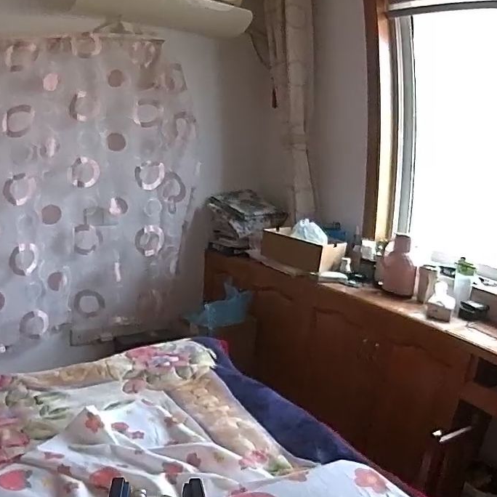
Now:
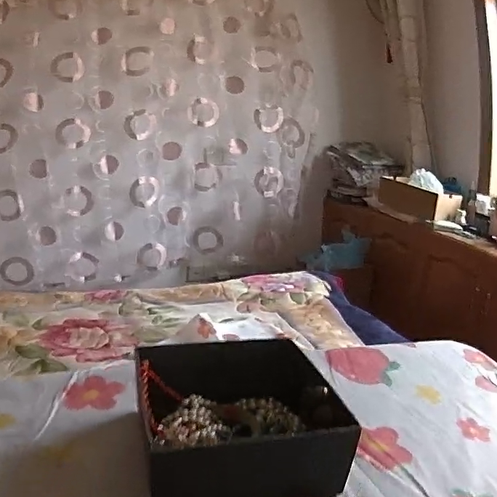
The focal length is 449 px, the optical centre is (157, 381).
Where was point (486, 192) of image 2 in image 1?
[371, 237]
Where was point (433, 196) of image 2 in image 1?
[317, 248]
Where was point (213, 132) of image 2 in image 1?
[94, 192]
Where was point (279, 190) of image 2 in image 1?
[160, 247]
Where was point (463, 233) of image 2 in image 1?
[348, 283]
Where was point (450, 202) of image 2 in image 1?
[334, 251]
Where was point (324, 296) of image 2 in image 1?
[210, 367]
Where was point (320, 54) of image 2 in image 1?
[203, 104]
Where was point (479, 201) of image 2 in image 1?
[364, 246]
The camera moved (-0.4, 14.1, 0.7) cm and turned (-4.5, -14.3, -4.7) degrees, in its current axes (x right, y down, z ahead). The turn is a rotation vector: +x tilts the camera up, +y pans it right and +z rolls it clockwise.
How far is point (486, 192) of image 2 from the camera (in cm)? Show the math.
Same point in image 1: (371, 237)
Lens distortion: too large to triangulate
Estimated depth ≈ 145.3 cm
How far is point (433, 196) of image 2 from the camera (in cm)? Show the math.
Same point in image 1: (317, 248)
Lens distortion: too large to triangulate
Estimated depth ≈ 141.8 cm
